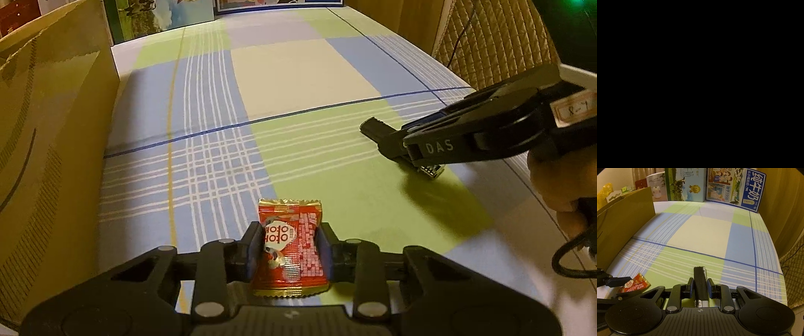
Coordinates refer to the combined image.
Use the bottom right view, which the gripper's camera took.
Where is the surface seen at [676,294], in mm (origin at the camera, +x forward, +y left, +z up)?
(76, 20, -31)

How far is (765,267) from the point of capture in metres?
0.19

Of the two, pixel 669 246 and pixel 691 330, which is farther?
pixel 669 246

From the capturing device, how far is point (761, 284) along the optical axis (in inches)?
6.56

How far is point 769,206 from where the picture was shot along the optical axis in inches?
16.33

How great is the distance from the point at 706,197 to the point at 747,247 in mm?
367

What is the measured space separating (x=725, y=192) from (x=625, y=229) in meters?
0.45

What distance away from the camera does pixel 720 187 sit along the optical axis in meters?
0.38

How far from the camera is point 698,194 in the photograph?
1.336ft

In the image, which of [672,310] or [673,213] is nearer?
[672,310]

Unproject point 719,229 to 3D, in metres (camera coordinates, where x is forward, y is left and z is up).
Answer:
(0.280, -0.057, 0.085)

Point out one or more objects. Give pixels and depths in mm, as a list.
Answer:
- plaid cloth (700, 235): 258 mm
- black lighter (700, 281): 142 mm

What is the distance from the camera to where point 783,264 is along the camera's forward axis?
0.51 metres

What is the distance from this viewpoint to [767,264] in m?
0.20

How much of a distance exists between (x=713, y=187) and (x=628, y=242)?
44.6 cm

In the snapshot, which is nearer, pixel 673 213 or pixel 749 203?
pixel 673 213

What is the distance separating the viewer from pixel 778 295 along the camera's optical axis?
0.14 meters

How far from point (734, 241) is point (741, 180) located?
0.33 meters
